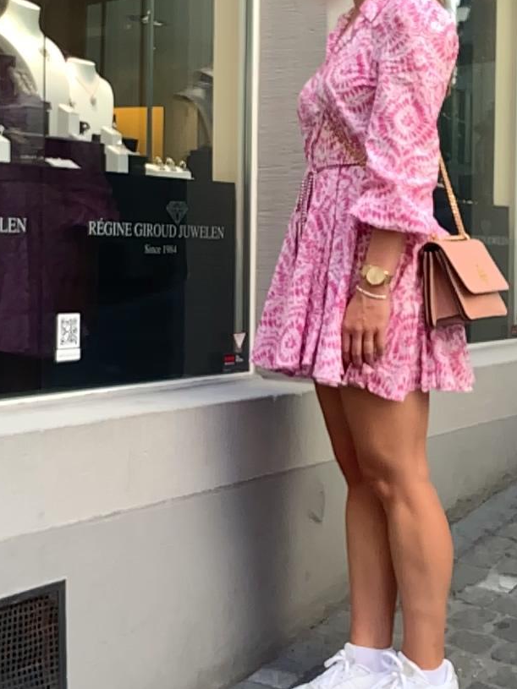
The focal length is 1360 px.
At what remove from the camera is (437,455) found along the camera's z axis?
3.84 metres

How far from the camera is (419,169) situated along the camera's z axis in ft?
8.30

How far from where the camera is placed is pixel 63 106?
123 inches

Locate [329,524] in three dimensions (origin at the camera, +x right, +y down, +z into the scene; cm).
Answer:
(15, 39, 299)

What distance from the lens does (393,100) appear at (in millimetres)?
2517

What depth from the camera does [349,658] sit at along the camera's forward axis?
9.26 ft

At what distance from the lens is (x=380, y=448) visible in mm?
2693

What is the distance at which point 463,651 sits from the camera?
3057 millimetres

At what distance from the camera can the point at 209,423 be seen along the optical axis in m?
2.87

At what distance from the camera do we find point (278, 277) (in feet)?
8.90
